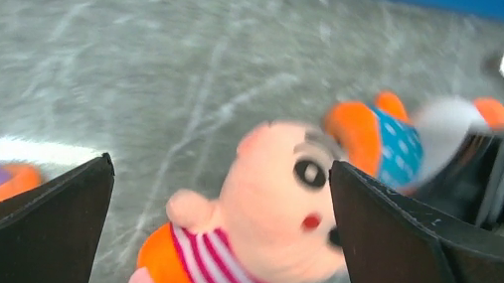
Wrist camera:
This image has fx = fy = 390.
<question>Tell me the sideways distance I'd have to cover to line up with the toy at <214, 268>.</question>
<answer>0.3 inches to the left</answer>
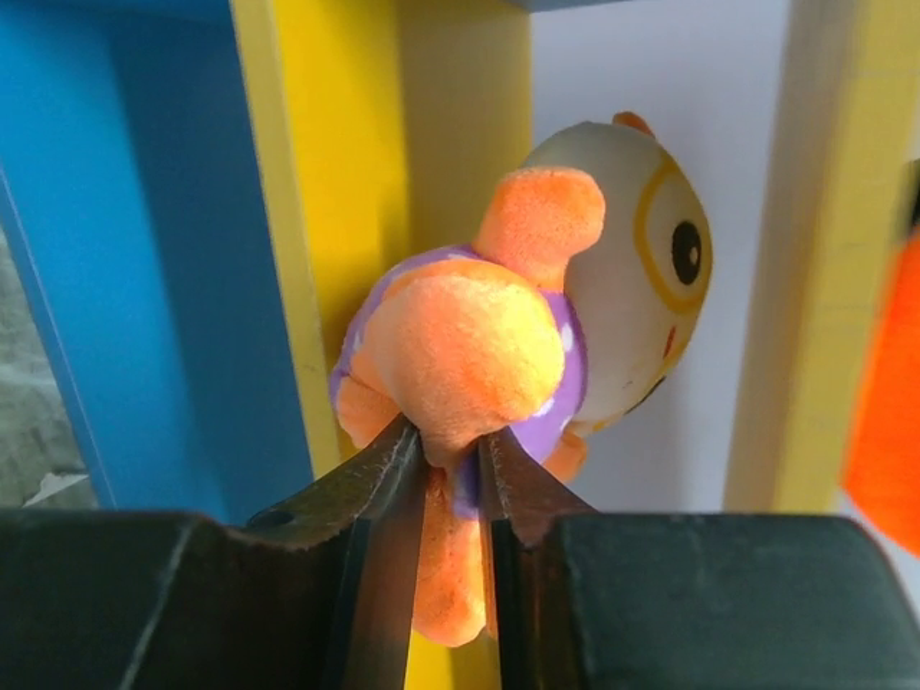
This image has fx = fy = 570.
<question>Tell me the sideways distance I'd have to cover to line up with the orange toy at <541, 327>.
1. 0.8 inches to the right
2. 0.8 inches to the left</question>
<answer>1</answer>
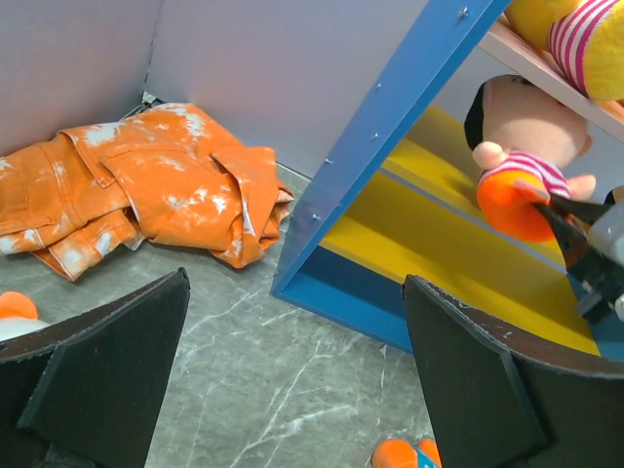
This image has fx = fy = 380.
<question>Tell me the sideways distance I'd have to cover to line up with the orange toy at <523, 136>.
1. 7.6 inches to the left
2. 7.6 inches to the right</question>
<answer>2</answer>
